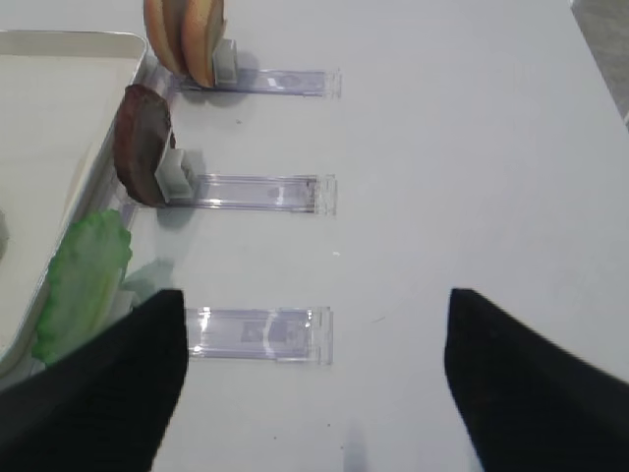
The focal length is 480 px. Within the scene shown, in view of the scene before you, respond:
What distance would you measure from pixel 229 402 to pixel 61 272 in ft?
0.431

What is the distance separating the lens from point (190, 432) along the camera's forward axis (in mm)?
296

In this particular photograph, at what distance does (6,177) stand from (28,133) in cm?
5.4

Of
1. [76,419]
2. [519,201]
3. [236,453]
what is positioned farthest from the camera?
[519,201]

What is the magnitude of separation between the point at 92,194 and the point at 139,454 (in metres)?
0.342

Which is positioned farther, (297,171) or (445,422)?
(297,171)

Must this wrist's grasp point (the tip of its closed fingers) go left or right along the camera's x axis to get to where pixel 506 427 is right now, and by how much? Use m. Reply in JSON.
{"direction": "right", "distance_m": 0.035}

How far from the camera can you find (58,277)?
242 millimetres

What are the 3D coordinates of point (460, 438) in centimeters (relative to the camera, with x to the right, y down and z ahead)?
(8.8, 13.3, 29.7)

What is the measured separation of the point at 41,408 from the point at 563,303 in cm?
35.9

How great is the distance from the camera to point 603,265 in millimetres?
371

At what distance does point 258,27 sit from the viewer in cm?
55.6

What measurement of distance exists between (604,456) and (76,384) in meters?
0.075

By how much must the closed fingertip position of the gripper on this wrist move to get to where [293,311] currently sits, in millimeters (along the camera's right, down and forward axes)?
(-17, 40, 222)

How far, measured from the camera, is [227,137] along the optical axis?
45.0cm

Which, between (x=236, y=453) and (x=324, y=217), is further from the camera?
(x=324, y=217)

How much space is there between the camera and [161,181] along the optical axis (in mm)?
375

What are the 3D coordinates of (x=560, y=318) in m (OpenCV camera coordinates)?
(0.174, 0.069, 0.345)

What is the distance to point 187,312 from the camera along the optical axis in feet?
1.125

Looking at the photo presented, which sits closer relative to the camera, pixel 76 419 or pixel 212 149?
pixel 76 419

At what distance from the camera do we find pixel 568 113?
18.56 inches

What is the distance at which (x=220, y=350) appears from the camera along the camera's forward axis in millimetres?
327

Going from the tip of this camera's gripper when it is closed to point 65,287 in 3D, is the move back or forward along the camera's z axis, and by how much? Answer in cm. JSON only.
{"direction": "forward", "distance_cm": 12.7}

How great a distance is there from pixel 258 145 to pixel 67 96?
0.665 feet

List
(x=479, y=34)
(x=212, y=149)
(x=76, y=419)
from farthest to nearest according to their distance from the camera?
1. (x=479, y=34)
2. (x=212, y=149)
3. (x=76, y=419)

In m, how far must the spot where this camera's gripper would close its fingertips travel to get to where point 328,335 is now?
0.219

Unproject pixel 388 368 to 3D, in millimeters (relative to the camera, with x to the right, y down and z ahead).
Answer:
(48, 98, 322)
